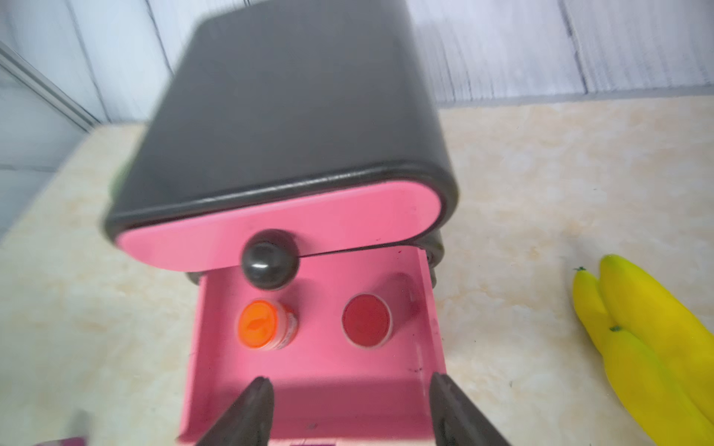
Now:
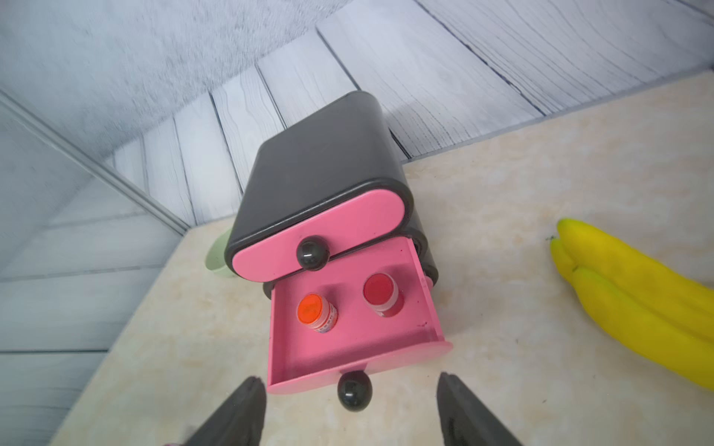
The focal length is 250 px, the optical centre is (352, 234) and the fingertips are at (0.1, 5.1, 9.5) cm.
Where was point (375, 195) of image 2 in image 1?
[397, 190]
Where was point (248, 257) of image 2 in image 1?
[151, 241]
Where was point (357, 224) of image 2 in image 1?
[354, 224]
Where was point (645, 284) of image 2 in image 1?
[708, 382]
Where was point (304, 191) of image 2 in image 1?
[267, 146]
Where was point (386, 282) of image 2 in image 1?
[379, 315]
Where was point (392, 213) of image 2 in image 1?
[417, 217]
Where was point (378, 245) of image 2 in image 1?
[376, 250]
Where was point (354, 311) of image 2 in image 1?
[322, 326]
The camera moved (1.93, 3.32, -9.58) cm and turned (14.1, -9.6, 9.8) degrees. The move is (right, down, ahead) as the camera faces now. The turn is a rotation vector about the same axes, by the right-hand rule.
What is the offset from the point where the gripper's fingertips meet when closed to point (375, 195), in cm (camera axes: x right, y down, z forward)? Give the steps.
Same point in image 1: (397, 190)
Lens distortion: small
Without the rotation = (397, 190) rotated by (-14.1, 9.6, -9.8) degrees = (438, 240)
Shift in x = 438 - 375 = 63 px
Pixels from centre = 438 - 352 = 86 px
Depth = (focal length * move right - pixels from centre * move ahead) / shift = (250 * 1.93 - 86 * (-9.58)) / 63 = (482.5 - (-823.88)) / 63 = 1306.38 / 63 = 20.7 cm
Right of the camera ~ 1.9 cm
Down from the camera ~ -3.0 cm
Offset = (right, down, depth) - fingertips = (1.9, -3.0, 20.7) - (0.1, 5.1, 9.5) = (1.8, -8.1, 11.2) cm
Is that point where the fingertips would close? no
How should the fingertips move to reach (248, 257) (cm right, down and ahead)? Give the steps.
Same point in image 1: (151, 241)
Lens distortion: small
Without the rotation = (151, 241) rotated by (-14.1, 9.6, -9.8) degrees = (213, 329)
Shift in y = 329 - 257 = 72 px
Pixels from centre = 329 - 234 = 95 px
Depth = (focal length * move down - pixels from centre * move ahead) / shift = (250 * 3.32 - 95 * (-9.58)) / 72 = (830 - (-910.1)) / 72 = 1740.1 / 72 = 24.2 cm
Right of the camera = (x - centre x) * depth / focal length = (248 - 352) * 24.2 / 250 = -10.1 cm
Down from the camera = (y - centre y) * depth / focal length = (257 - 234) * 24.2 / 250 = 2.2 cm
Offset = (right, down, depth) - fingertips = (-10.1, 2.2, 24.2) - (0.1, 5.1, 9.5) = (-10.2, -2.9, 14.7) cm
Is that point where the fingertips would close? no
